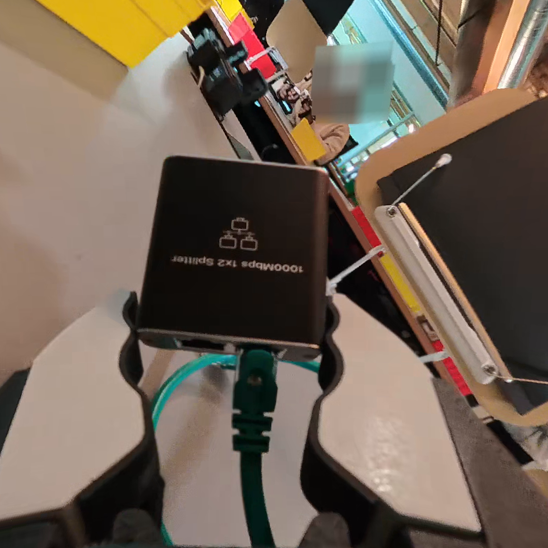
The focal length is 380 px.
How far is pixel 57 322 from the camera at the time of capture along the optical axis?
14.8cm

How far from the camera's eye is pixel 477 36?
4.596 meters

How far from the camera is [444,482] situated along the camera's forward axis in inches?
2.66

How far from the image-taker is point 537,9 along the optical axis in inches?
142.00

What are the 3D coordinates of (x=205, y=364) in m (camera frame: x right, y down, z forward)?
(-0.041, 0.054, 0.211)

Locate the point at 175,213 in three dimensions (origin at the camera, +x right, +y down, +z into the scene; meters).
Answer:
(-0.030, -0.017, 0.111)

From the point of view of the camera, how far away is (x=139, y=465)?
0.065m

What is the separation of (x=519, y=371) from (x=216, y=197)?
1.378ft

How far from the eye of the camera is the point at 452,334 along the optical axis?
1.364ft

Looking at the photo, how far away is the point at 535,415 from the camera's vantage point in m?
0.409

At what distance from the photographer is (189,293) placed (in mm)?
102

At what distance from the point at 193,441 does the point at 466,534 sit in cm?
14.5

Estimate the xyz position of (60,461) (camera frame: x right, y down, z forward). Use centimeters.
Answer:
(-3.9, 3.4, 6.2)

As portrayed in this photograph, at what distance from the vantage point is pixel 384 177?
453mm
